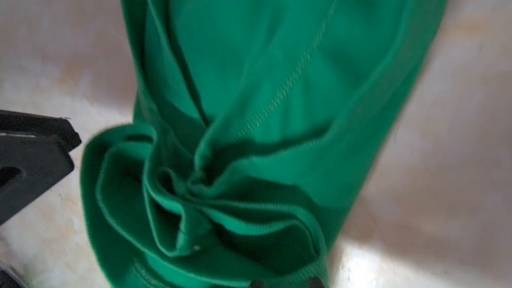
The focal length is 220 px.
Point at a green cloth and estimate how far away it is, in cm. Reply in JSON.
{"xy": [278, 70], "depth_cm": 11.3}
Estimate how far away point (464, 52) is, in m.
0.096
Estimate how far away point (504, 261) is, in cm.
10.0
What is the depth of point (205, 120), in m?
0.138
